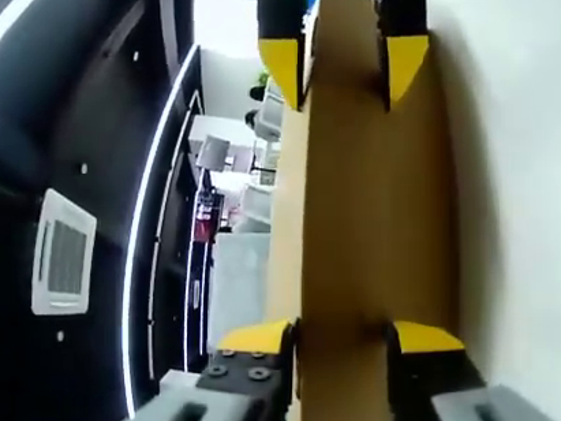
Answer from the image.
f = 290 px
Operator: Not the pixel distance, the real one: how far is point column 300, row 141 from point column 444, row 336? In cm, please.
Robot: approx 11.6 centimetres
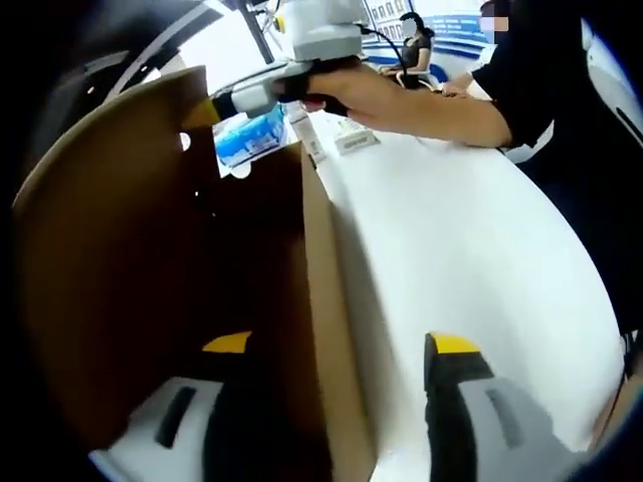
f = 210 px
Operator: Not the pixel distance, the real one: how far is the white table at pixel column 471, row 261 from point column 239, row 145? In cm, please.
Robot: approx 33.9 centimetres
